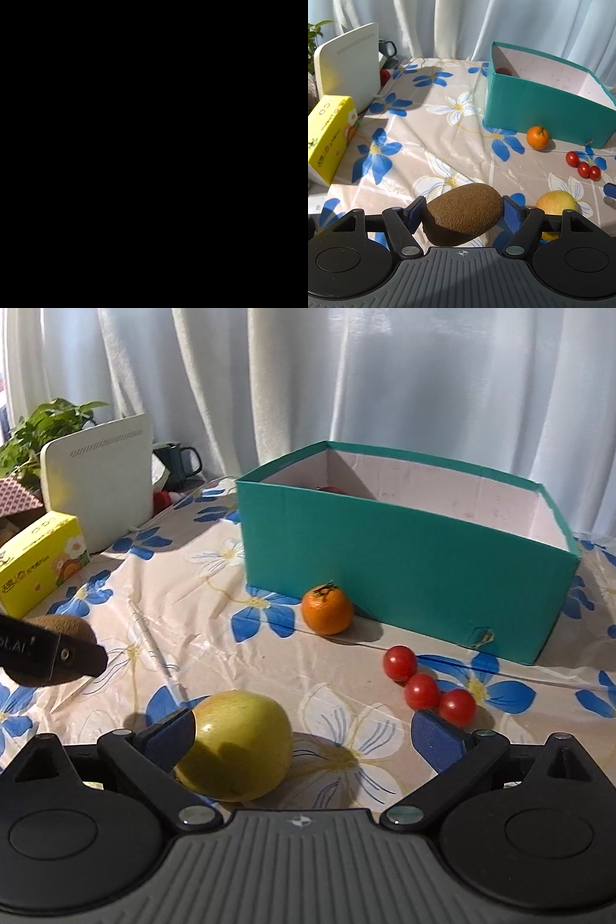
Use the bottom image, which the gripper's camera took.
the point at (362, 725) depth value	0.222 m
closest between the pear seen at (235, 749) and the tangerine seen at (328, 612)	The pear
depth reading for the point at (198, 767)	0.156 m
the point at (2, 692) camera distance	0.230 m
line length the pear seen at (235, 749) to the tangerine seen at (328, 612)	0.140 m
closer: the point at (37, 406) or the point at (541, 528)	The point at (541, 528)
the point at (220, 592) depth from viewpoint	0.333 m
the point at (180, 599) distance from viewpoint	0.334 m
